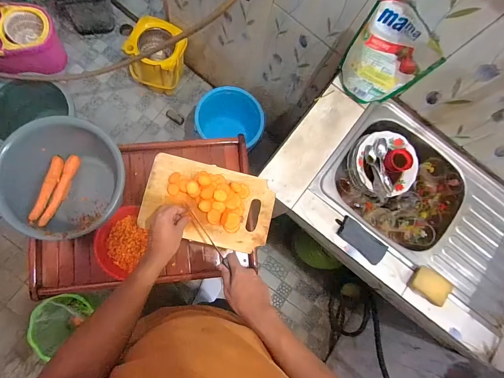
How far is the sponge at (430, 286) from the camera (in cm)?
78.4
